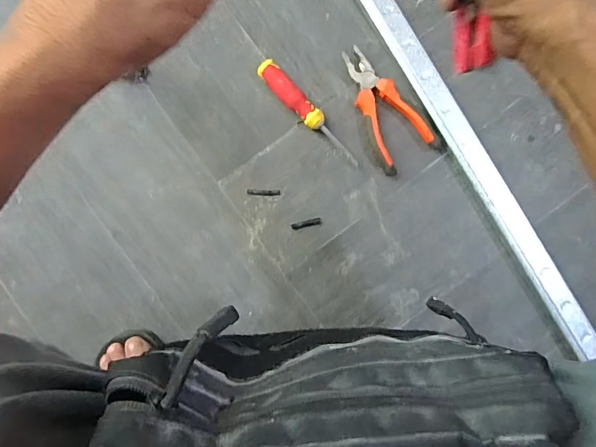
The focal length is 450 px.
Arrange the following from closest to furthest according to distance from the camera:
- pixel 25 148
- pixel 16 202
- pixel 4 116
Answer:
pixel 4 116 → pixel 25 148 → pixel 16 202

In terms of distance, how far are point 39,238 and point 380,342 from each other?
0.518 meters

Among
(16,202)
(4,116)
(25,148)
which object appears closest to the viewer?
(4,116)

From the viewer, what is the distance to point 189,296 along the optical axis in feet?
1.947

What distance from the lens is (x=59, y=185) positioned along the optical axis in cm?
58.6

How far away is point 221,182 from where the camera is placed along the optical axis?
1.975 ft

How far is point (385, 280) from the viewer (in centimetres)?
61.1

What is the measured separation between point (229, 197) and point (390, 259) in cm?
23.4

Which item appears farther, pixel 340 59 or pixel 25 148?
pixel 340 59

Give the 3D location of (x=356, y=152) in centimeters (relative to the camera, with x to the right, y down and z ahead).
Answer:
(8.0, -9.6, 61.0)

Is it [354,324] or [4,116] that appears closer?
[4,116]

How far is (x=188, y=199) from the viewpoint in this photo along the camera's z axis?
60.0 centimetres

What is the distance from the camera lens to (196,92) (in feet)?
1.974

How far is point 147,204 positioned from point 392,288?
34.7 centimetres

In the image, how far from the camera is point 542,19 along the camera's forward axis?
0.742 ft

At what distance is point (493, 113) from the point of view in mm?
608

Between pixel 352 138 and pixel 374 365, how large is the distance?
42.4cm

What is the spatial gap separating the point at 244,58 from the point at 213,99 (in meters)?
0.068

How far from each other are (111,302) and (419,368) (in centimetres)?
47.8

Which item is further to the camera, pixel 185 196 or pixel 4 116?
pixel 185 196

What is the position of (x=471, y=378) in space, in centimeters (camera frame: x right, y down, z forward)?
(8.7, 7.8, 22.6)

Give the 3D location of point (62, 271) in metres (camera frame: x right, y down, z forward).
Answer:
(-0.311, 0.063, 0.593)

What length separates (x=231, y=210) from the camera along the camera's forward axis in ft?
1.978
